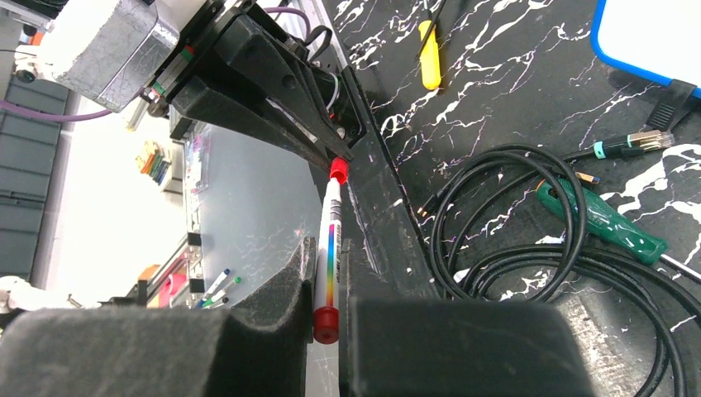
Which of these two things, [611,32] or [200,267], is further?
[200,267]

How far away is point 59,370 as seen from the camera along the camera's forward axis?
0.03 meters

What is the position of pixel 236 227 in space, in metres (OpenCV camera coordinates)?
(-0.218, 0.047, 0.679)

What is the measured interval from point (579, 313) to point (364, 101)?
0.35m

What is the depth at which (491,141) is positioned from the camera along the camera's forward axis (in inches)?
13.31

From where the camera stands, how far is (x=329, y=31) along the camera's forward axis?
0.52 metres

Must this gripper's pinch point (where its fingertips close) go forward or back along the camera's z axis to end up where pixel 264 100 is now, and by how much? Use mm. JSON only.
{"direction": "forward", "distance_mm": 69}

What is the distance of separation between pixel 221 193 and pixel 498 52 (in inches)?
23.61

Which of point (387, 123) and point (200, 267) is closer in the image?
point (387, 123)

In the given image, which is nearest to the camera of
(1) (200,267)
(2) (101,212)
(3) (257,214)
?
(3) (257,214)

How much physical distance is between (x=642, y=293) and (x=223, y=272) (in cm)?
61.2

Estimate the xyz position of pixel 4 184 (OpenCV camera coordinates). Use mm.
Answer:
(-1860, -93, 1904)

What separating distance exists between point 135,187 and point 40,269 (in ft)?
2.46

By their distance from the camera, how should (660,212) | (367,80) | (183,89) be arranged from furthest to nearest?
(367,80) > (660,212) > (183,89)

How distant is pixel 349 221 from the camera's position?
45.6 cm

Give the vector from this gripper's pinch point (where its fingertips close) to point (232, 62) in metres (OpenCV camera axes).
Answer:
(-0.051, -0.087, 0.028)

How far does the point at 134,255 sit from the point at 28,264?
0.49 metres

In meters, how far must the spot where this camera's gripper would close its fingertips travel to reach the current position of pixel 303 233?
0.38

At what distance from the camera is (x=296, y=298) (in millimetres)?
81

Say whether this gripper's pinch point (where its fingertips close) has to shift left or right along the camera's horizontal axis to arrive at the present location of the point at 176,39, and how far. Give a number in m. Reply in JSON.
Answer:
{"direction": "left", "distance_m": 0.057}

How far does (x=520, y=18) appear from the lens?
34.0 cm

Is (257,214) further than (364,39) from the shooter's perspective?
Yes

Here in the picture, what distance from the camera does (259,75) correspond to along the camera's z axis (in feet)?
0.64

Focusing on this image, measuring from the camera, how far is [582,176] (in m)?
0.26

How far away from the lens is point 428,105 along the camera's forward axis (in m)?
0.40

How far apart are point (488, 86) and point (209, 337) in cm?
37.4

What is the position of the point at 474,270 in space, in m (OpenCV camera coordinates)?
(0.110, 0.061, 0.320)
